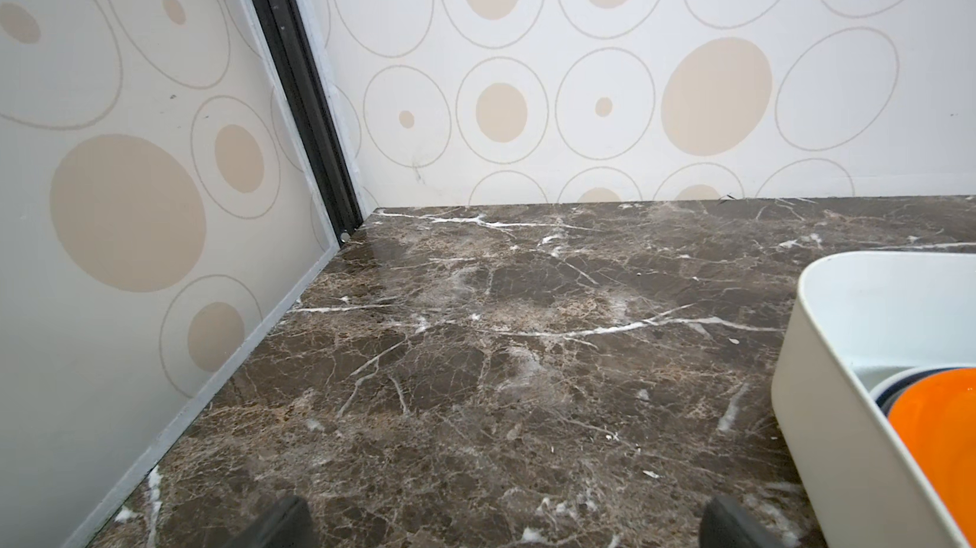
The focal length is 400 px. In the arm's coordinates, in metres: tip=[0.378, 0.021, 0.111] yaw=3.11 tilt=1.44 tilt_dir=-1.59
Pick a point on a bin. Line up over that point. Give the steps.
Bin: pixel (832, 429)
Where the gripper would land: below the image
Error right in the image ≈ 0.125 m
Error up in the image ≈ 0.050 m
Image right, in the arm's axes = (cos(yaw), sin(yaw)) = (cos(3.11), sin(3.11)) = (-1.000, 0.032)
Image up, in the arm's axes = (-sin(yaw), cos(yaw)) = (-0.032, -1.000)
Move = error right · image right + error up · image up = 0.125 · (-1.000, 0.032) + 0.050 · (-0.032, -1.000) = (-0.127, -0.046) m
Goal = tip + move = (0.378, 0.021) + (-0.127, -0.046) = (0.251, -0.025) m
Length of the move = √((-0.127)² + (-0.046)²) = 0.135 m
Lined up already (within 0.02 m)? 0.135 ≥ 0.02, so no
